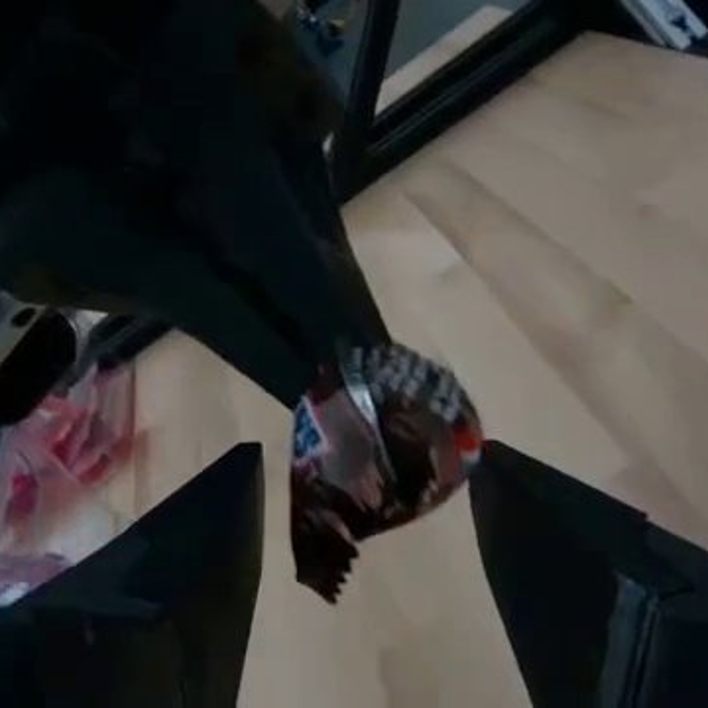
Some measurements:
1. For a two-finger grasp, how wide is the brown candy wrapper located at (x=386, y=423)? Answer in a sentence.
The brown candy wrapper located at (x=386, y=423) is roughly 3.2 centimetres across.
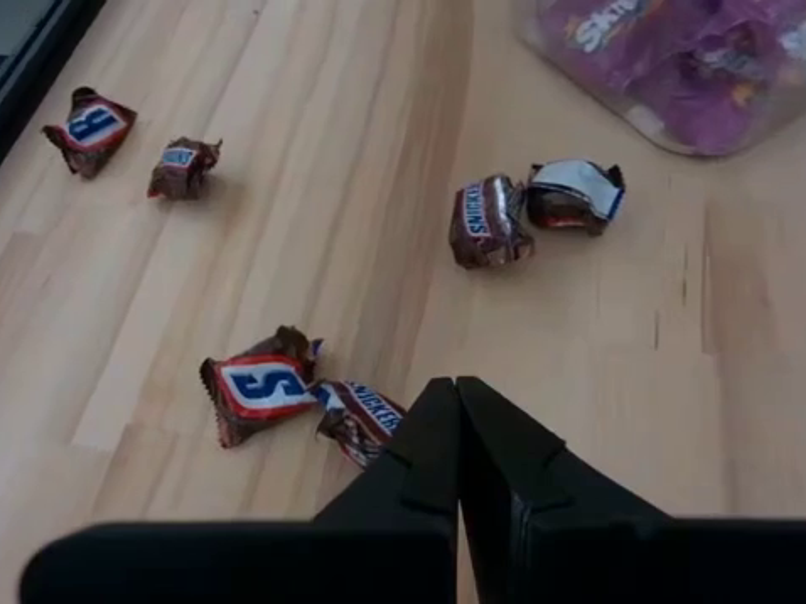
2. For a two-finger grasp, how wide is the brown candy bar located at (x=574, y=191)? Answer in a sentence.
The brown candy bar located at (x=574, y=191) is roughly 2.7 centimetres across.
